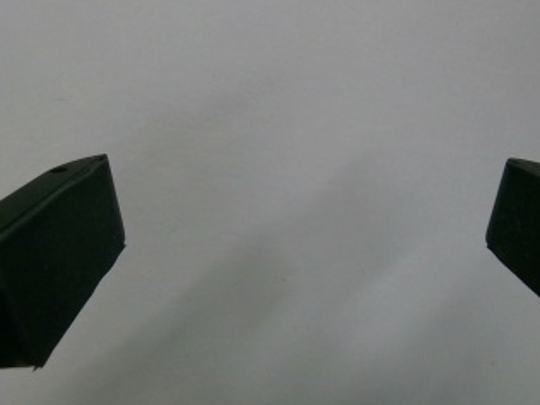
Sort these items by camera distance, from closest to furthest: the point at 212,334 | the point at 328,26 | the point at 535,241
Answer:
the point at 535,241
the point at 212,334
the point at 328,26

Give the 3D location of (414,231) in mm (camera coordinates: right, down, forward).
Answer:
(62, 12, 157)

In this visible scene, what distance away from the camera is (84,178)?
0.08m

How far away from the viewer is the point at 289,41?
19.7cm

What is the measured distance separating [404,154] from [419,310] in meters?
0.07

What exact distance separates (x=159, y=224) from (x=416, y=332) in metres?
0.11

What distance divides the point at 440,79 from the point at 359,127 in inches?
2.22

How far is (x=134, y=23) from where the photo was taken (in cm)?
19.7

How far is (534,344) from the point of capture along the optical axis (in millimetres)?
140

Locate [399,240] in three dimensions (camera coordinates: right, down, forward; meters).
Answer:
(0.055, 0.016, 0.155)

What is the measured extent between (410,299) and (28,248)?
13.0 centimetres

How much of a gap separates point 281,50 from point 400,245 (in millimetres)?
117

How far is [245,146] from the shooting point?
6.71 inches

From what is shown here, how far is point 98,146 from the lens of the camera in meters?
0.17

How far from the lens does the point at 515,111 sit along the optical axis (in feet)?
0.61

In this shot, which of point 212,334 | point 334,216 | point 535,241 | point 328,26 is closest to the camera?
point 535,241

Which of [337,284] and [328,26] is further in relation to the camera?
[328,26]

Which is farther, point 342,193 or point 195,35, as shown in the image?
point 195,35

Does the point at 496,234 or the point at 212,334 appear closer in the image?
the point at 496,234

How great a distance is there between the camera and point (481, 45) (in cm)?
20.2

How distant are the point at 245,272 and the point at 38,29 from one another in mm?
165

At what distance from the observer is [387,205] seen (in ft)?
0.53

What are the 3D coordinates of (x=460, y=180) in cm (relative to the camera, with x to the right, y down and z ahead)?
(8.8, -1.0, 16.8)
